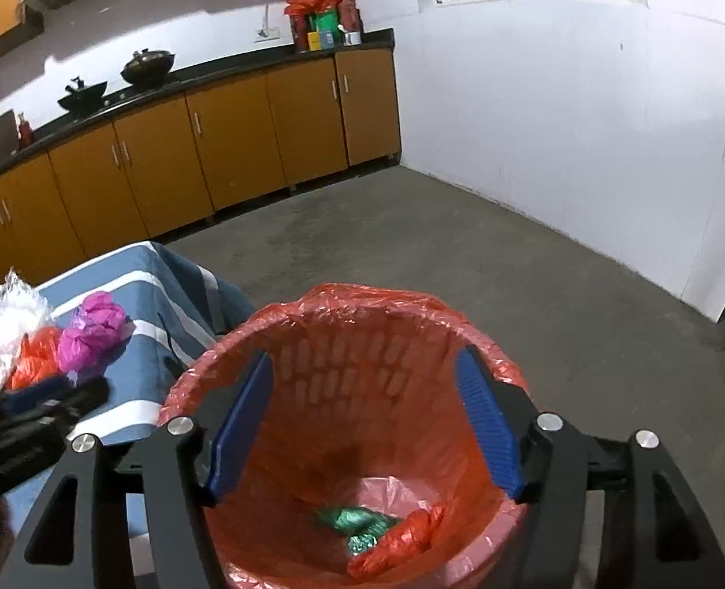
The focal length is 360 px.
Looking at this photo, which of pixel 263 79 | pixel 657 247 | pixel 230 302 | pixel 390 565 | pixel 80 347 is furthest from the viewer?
pixel 263 79

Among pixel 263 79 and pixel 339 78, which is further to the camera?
pixel 339 78

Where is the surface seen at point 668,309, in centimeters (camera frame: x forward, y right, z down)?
(85.9, 101.2, 7.9)

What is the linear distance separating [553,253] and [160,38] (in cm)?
234.3

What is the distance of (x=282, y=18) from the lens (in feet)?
5.622

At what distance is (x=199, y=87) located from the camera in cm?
132.4

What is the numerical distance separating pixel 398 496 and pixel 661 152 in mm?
1184

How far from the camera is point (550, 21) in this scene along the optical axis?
2.809ft

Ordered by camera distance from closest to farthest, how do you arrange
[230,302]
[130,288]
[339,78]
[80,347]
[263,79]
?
[80,347] < [130,288] < [230,302] < [263,79] < [339,78]

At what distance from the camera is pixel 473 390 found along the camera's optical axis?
10.2cm

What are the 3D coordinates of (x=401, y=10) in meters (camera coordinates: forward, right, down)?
(1.438, 0.204, -1.498)

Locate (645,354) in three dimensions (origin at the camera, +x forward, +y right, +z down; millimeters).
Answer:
(762, 795, 190)

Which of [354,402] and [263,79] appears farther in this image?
[263,79]

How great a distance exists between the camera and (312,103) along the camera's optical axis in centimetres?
163.6

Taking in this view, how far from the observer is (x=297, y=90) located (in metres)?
1.563

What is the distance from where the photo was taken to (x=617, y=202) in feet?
3.273

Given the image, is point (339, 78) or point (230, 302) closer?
point (230, 302)

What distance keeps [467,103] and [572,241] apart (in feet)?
2.587

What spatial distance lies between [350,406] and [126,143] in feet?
5.305

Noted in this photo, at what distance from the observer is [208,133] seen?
1.468m

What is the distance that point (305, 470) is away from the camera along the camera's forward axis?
0.409m

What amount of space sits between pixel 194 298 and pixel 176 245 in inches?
46.86

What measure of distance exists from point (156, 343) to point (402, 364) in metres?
0.267
